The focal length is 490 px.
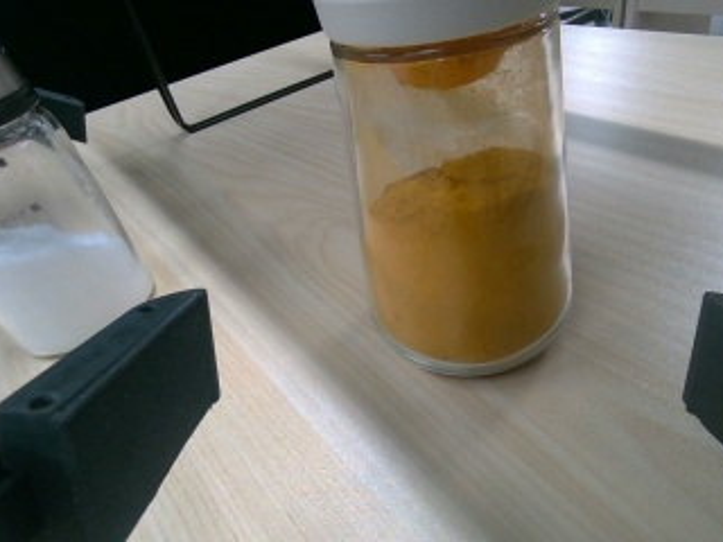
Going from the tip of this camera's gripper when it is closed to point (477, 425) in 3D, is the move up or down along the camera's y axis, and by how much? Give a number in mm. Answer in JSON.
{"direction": "down", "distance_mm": 34}

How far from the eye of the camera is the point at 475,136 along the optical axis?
11.1 cm

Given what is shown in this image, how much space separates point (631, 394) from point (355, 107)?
0.345 ft

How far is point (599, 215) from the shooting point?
0.19 meters

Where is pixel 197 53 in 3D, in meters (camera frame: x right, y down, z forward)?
(-0.199, -0.267, 0.616)

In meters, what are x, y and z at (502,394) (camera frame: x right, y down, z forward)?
(0.041, 0.035, 0.137)

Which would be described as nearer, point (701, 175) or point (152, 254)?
point (701, 175)

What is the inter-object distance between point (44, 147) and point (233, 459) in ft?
0.38

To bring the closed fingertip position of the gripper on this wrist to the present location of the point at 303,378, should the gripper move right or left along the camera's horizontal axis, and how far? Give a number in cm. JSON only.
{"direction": "left", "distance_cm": 3.7}

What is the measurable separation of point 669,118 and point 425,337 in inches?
7.54

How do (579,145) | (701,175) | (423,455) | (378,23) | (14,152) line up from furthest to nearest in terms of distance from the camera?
(579,145) → (701,175) → (14,152) → (423,455) → (378,23)

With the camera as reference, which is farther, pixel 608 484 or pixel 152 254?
pixel 152 254

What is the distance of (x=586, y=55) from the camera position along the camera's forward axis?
0.32 m

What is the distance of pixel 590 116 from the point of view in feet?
0.83

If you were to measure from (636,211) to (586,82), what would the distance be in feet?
0.45

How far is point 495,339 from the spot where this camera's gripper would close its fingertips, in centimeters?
3.3

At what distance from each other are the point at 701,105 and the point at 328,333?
225 mm

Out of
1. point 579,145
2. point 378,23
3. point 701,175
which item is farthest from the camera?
point 579,145

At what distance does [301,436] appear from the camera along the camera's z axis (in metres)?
0.14

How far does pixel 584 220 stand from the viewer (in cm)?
18.8

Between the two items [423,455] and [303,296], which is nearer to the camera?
[423,455]

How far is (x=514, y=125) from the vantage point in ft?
0.36

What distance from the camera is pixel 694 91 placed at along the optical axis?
249mm

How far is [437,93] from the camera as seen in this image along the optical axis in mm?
106

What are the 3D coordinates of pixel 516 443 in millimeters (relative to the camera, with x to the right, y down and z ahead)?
(41, 45, 125)

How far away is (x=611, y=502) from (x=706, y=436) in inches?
1.22

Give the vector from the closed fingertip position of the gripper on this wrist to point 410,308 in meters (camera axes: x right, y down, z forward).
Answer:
(-0.005, 0.002, 0.027)
